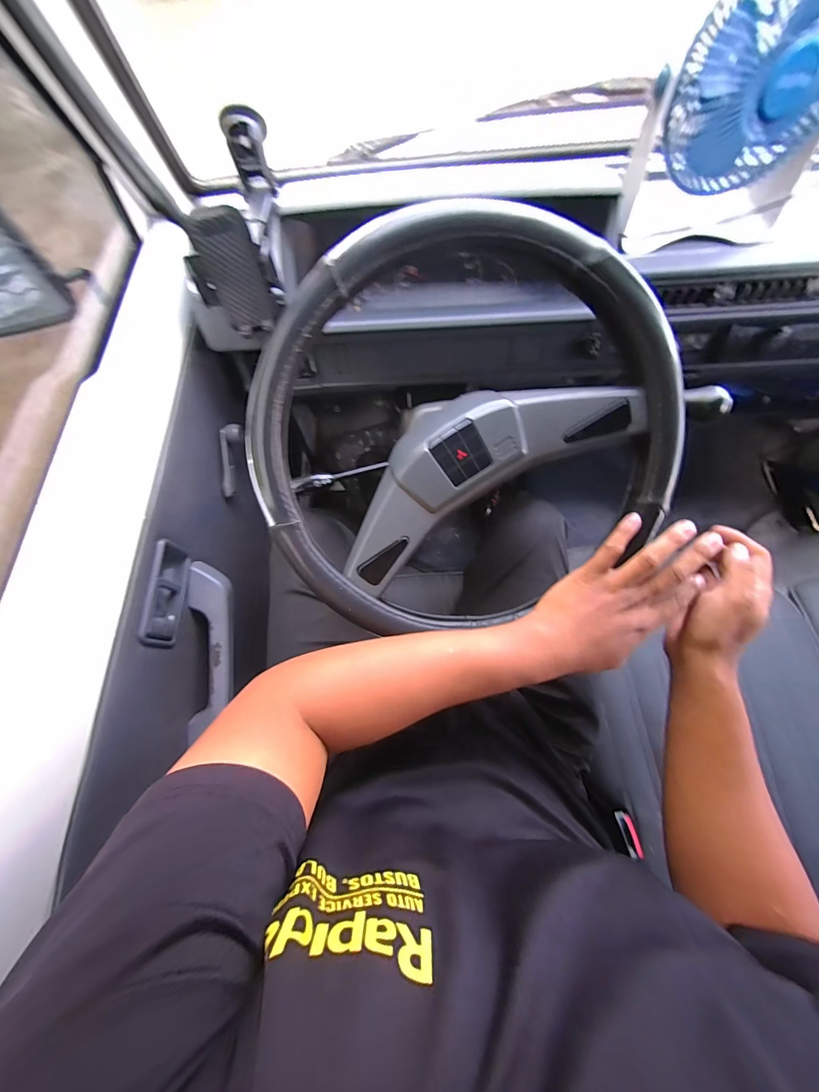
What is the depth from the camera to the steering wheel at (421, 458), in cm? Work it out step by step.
Edge pixels: (244, 414), (686, 414)
True size parallel to the image plane: about 46.8 cm
Apparent size = 686 - 244 = 442 px
Focal length: about 370 px
Depth = focal length * true size / apparent size = 370 * 46.8 / 442 = 39.2 cm
